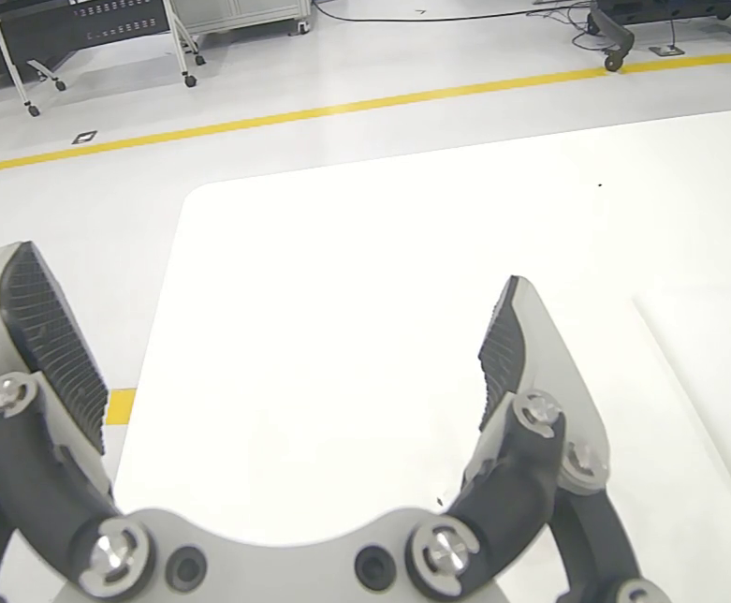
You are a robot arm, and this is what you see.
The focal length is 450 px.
Tell me which of point (57, 545) and point (602, 335) sits nearer to the lens. Of point (57, 545) and point (602, 335), nearest the camera position is point (57, 545).
please estimate depth for point (31, 24)
[m] The z-distance from the camera to point (31, 24) is 2.21 m.
If you measured straight from point (190, 175) to point (709, 225) with a ruler, what would you get? [m] Measured point to point, point (190, 175) and point (709, 225) are 1.84 m apart.
Checking: how far is point (709, 225) from my camera right now? [m] From where the picture was taken, point (709, 225) is about 0.40 m away.
